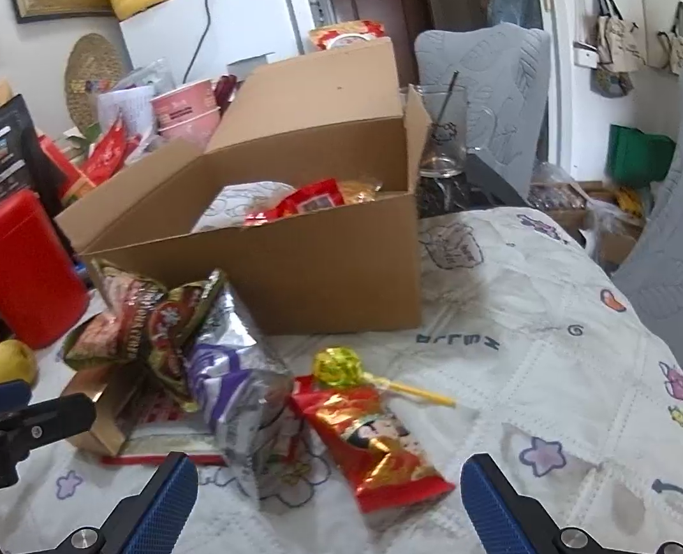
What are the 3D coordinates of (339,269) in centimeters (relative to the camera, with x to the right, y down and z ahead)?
(-0.1, -0.4, 21.9)

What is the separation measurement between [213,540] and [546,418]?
0.171 m

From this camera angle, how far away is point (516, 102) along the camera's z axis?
1.625 ft

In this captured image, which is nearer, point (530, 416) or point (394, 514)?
point (394, 514)

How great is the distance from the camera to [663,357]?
7.20 inches

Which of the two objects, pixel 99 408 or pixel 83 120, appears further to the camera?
pixel 83 120

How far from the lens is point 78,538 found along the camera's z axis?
0.056 meters

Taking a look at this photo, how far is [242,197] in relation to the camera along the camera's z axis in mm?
349

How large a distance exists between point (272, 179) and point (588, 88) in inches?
73.69

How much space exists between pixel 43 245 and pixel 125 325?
0.757 feet

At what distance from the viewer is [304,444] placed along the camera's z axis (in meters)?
0.181

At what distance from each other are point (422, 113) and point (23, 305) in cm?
38.8

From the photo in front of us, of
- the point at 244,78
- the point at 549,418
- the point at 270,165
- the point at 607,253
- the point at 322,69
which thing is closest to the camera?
the point at 549,418

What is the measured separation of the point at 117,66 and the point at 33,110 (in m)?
0.206

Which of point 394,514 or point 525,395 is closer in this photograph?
point 394,514

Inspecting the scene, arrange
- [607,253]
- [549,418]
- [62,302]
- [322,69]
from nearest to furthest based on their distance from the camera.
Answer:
[549,418], [62,302], [322,69], [607,253]

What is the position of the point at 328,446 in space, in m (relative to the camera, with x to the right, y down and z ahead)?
(-0.006, 0.071, 0.156)

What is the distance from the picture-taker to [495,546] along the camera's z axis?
0.076 m

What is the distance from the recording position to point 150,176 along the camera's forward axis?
0.346m

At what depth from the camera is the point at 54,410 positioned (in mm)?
132

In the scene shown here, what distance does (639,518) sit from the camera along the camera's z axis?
0.107 m

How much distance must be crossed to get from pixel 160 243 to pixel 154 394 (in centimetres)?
9.8

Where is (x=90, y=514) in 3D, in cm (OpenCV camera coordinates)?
(-14.4, 12.7, 15.8)
